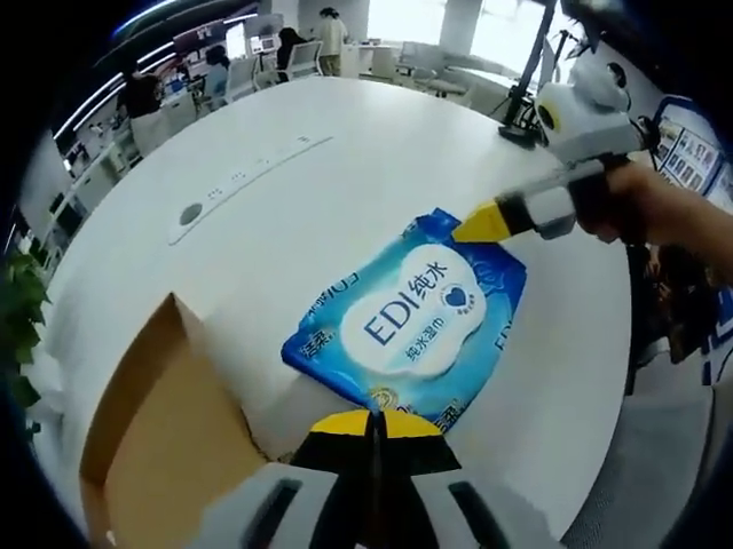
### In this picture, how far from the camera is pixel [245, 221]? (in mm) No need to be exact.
235

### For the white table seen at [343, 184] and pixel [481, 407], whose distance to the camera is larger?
white table seen at [343, 184]

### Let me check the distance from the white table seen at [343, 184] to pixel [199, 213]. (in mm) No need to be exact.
198

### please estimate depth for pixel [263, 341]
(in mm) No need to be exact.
179

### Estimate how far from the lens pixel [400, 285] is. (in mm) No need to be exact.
163

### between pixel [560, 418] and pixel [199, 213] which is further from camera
pixel [199, 213]

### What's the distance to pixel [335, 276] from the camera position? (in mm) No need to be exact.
209

